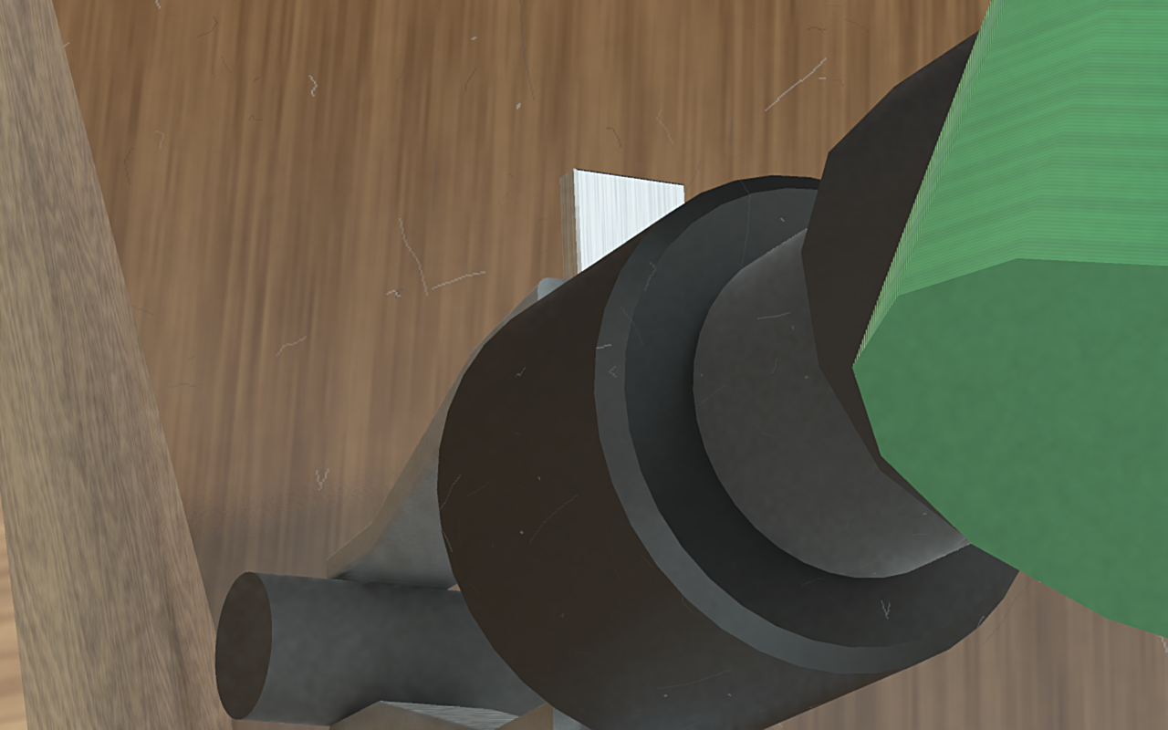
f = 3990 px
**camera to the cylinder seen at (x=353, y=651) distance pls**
0.706 m.

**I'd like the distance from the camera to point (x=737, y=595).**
0.572 m.

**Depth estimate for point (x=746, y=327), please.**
0.564 m.

